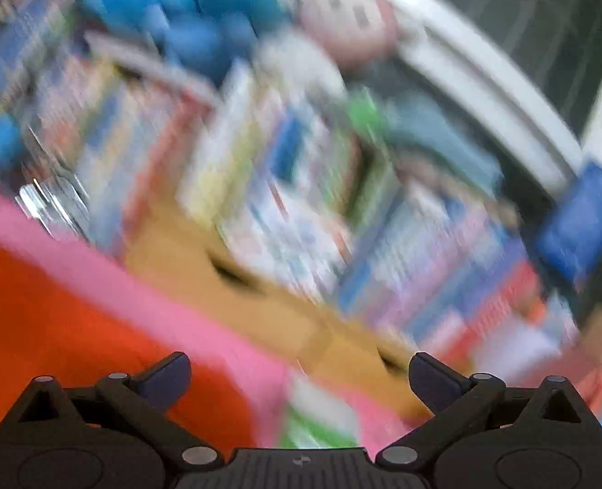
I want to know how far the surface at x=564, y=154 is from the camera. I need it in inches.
~20.9 in
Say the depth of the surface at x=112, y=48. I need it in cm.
~33.8 cm
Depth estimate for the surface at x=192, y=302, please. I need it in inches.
~14.8 in
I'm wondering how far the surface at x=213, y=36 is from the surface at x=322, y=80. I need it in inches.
~6.5 in
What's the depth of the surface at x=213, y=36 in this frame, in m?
~0.360 m
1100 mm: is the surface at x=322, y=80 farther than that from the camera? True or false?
false
